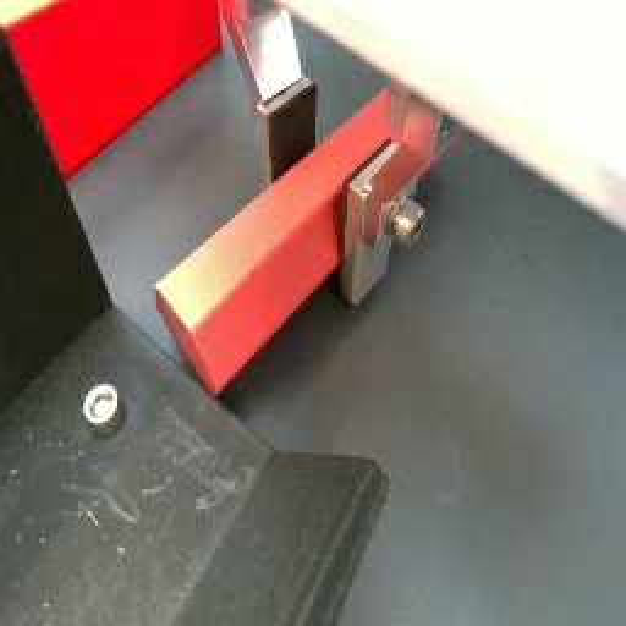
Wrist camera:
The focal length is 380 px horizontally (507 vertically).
Input: Which is the more distant of point (487, 177) and point (512, 524)?
[A] point (487, 177)
[B] point (512, 524)
Output: A
Input: What is the distance between the camera and point (113, 570)?
[A] 0.138 metres
[B] 0.093 metres
Output: B
Input: Give me the range from the camera to point (592, 478).
[A] 0.118 metres
[B] 0.038 metres
[C] 0.056 metres
[D] 0.081 metres
Output: A
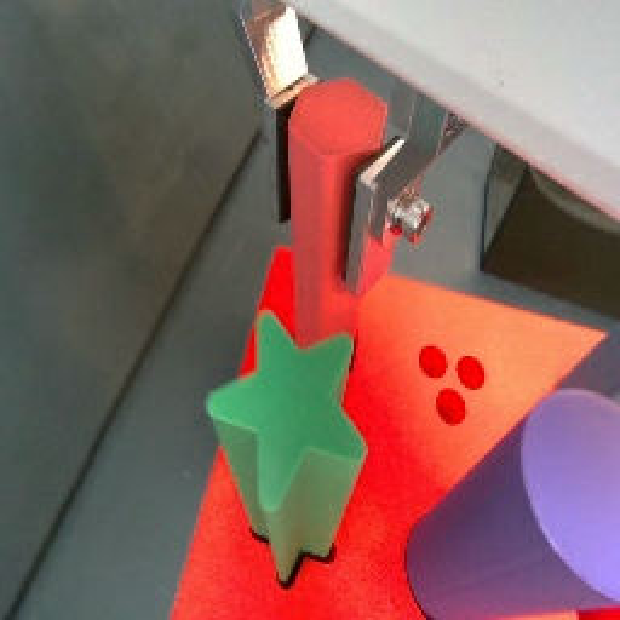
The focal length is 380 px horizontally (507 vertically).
Input: Which is the more distant of point (231, 286) and point (81, 270)?
[A] point (81, 270)
[B] point (231, 286)
Output: B
Input: What is the distance between the camera and point (56, 488)?
[A] 0.370 metres
[B] 1.257 metres
[C] 0.682 metres
[D] 0.201 metres
Output: D
Input: Give me the range from the camera to point (599, 446).
[A] 0.145 metres
[B] 0.079 metres
Output: B
